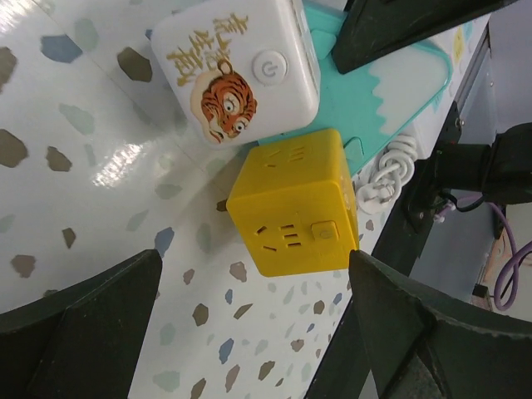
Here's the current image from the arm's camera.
Distance from the end of the fingers to the yellow cube, please.
(A) 2.9 centimetres
(B) 4.5 centimetres
A
